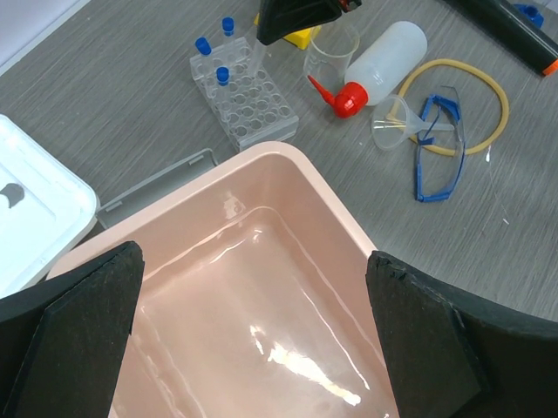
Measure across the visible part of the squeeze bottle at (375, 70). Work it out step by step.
True size ≈ 5.8 cm
Edges: (364, 52), (389, 93)
Size in pixels = √((389 − 364)² + (93 − 52)²) = 48 px
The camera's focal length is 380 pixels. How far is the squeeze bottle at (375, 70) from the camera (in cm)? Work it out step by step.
Depth = focal length × true size / size in pixels = 380 × 5.8 / 48 = 45.9 cm
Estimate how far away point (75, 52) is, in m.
0.482
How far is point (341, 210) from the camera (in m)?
0.281
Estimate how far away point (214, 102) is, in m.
0.441
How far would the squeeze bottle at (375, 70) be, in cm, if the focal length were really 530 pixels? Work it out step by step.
Depth = focal length × true size / size in pixels = 530 × 5.8 / 48 = 64.0 cm
